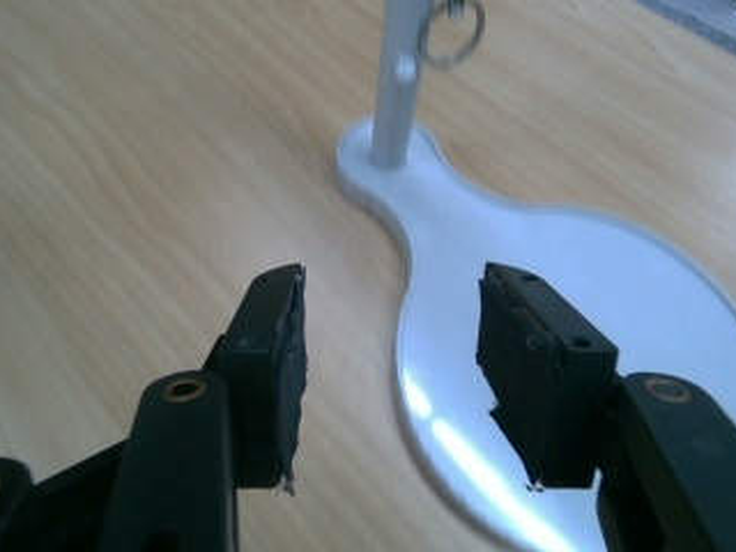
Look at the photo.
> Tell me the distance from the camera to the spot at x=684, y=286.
approx. 25.1 cm
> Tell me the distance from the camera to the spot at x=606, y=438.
approx. 7.3 cm
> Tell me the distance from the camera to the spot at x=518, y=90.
approx. 33.1 cm
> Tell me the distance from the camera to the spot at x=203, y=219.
approx. 27.1 cm
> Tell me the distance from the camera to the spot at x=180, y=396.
approx. 6.7 cm
